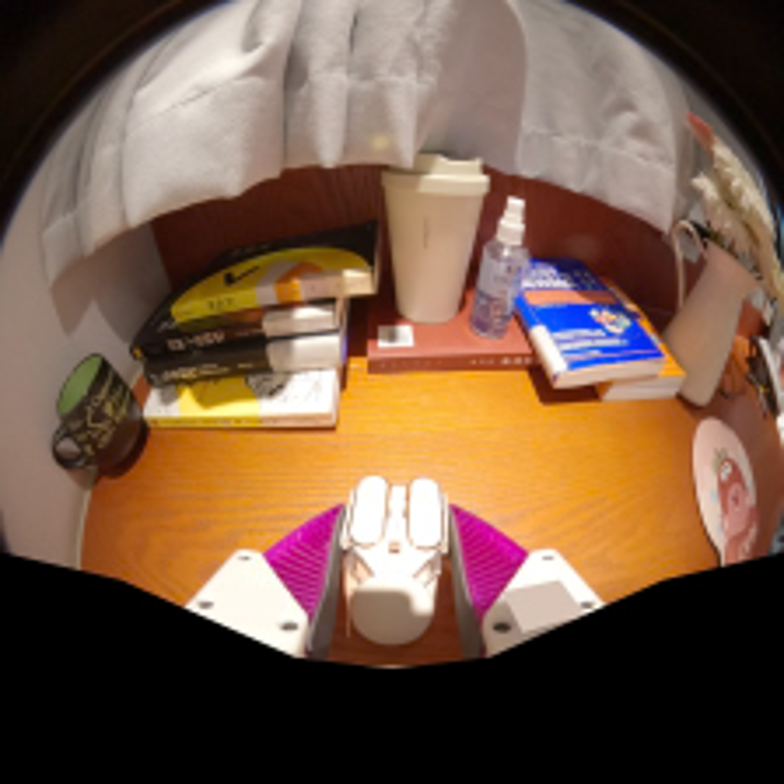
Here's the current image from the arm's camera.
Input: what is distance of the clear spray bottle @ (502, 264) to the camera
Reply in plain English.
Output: It's 227mm away.
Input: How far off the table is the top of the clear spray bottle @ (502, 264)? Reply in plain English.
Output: Its top is 149mm up.
